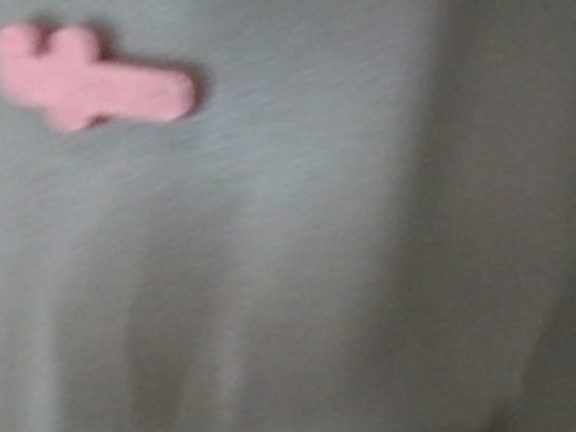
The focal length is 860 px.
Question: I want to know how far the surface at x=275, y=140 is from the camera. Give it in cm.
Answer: 15.0

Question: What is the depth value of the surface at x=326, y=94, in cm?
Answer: 14.7

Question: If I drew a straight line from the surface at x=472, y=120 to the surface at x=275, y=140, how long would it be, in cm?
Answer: 3.4

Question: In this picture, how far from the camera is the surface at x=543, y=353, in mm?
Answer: 152

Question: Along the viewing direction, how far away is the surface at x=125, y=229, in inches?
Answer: 6.2

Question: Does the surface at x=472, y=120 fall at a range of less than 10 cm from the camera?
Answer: No

